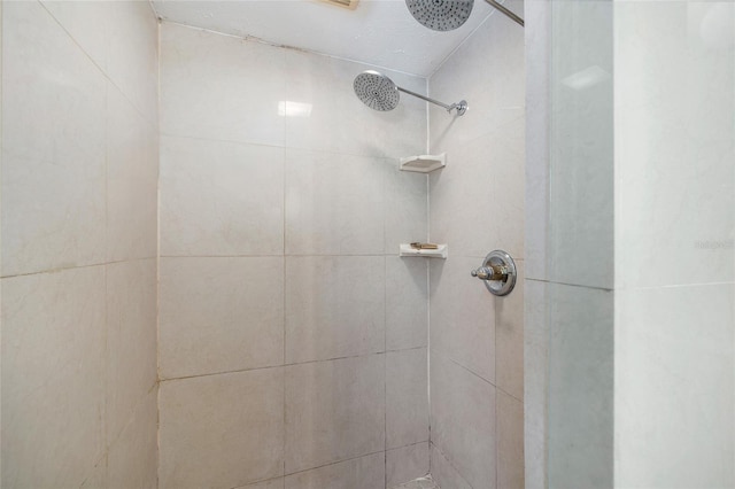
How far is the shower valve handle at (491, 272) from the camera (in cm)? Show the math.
Endpoints: (471, 272), (508, 274)
Physical size ~ 11.6 cm
Apparent size = sqrt((508 - 471)**2 + (274 - 272)**2) = 37 px
Focal length ~ 290 px
Distance from the camera = focal length * physical size / apparent size = 290 * 11.6 / 37 = 90.9 cm
